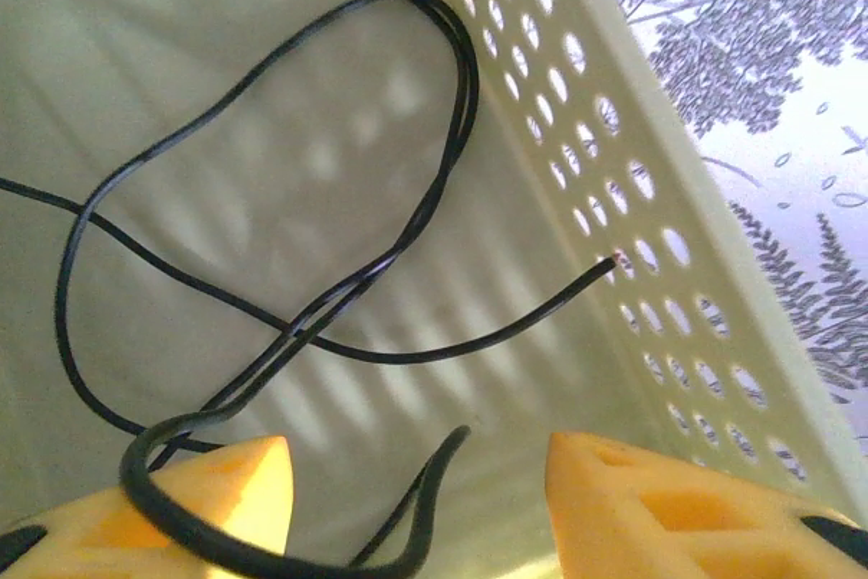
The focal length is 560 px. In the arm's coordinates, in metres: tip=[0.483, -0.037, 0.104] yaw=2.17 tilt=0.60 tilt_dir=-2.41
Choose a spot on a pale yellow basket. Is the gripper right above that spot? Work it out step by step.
Pale yellow basket: pixel (102, 19)
Spot straight below the gripper: (439, 403)
Gap right in the picture ≈ -0.117 m
Gap up in the picture ≈ 0.135 m
Picture right, in the arm's axes = (cos(yaw), sin(yaw)) = (cos(2.17), sin(2.17)) = (-0.564, 0.826)
Picture up, in the arm's axes = (-sin(yaw), cos(yaw)) = (-0.826, -0.564)
Move = gap right × picture right + gap up × picture up = -0.117 × (-0.564, 0.826) + 0.135 × (-0.826, -0.564) = (-0.046, -0.173) m
Goal = tip + move = (0.483, -0.037) + (-0.046, -0.173) = (0.437, -0.210) m
Distance to move = √((-0.046)² + (-0.173)²) = 0.179 m
Lined up (within 0.02 m)? 0.179 ≥ 0.02, so no
